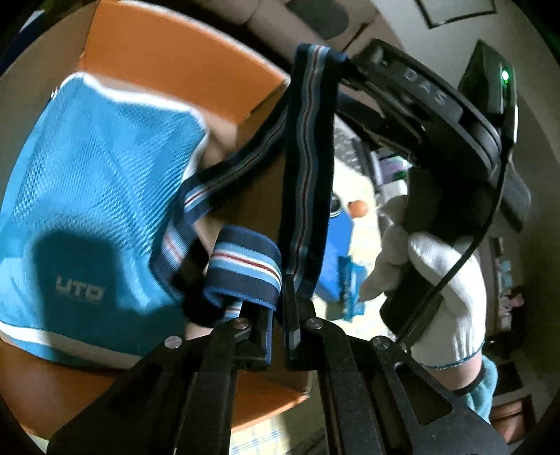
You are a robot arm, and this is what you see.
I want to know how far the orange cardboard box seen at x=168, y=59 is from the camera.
~14.4 centimetres

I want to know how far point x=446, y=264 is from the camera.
~9.5 centimetres

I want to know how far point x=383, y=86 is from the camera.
~7.5 centimetres

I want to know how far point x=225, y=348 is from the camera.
~6.6 centimetres

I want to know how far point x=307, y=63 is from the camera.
~9.9 centimetres

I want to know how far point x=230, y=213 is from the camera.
~21.4 centimetres

